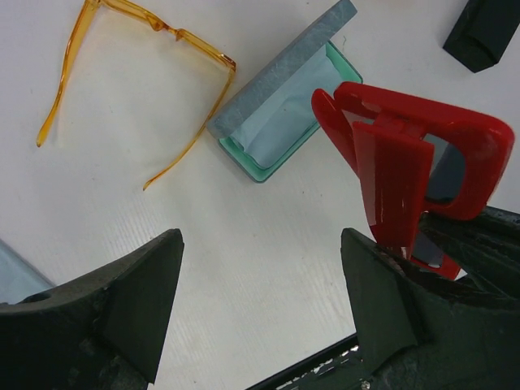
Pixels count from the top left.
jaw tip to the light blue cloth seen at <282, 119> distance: 21.2 centimetres
